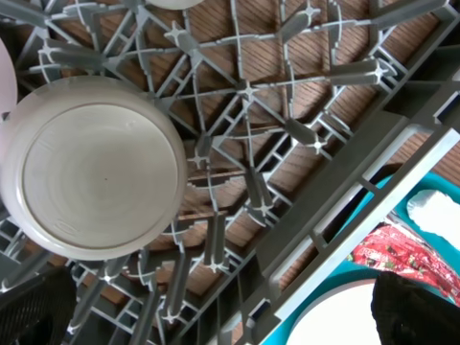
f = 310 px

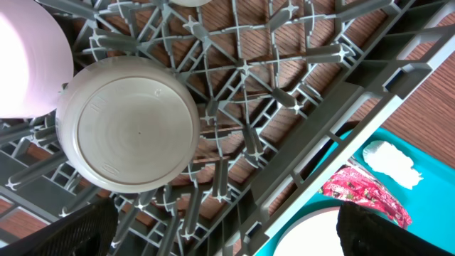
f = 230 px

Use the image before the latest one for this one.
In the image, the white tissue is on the right.
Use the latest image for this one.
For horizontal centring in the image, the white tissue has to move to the left.
